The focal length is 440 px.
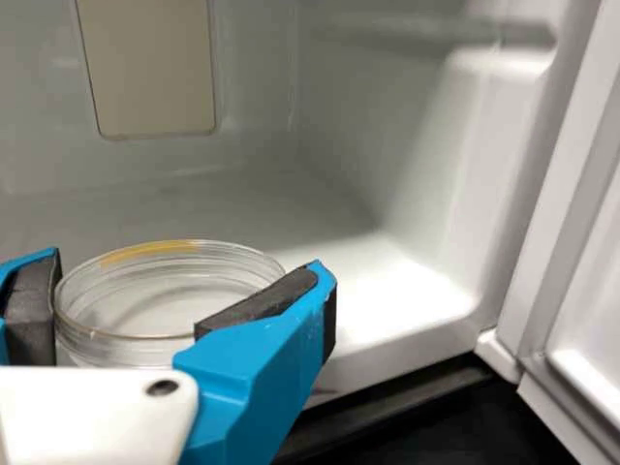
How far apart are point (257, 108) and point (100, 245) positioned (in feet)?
0.72

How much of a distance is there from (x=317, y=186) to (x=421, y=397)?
0.26 metres

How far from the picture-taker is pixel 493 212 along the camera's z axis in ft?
0.87

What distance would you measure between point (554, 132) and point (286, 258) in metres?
0.20

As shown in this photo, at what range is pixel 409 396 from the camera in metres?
0.28

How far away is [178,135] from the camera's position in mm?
459

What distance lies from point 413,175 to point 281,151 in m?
0.20

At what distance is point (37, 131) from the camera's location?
1.342ft

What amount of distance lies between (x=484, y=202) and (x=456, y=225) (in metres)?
0.03

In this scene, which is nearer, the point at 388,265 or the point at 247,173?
the point at 388,265

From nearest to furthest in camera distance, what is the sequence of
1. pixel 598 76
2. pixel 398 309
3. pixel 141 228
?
pixel 598 76
pixel 398 309
pixel 141 228

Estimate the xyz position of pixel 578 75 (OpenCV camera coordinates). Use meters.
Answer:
(0.126, -0.071, 0.202)

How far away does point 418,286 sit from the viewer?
0.32 m

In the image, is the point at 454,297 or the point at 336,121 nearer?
the point at 454,297

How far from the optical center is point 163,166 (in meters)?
0.47

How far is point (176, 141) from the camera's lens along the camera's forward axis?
461 mm

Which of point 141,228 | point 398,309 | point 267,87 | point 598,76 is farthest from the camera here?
point 267,87

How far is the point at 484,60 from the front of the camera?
0.26 m

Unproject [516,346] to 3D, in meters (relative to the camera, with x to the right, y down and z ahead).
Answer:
(0.133, 0.074, 0.278)

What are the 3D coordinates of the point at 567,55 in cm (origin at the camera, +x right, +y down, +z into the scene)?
(12.5, -8.3, 20.9)

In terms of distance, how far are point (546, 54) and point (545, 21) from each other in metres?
0.02

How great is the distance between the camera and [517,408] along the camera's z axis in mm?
310

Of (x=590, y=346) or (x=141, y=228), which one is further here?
(x=141, y=228)
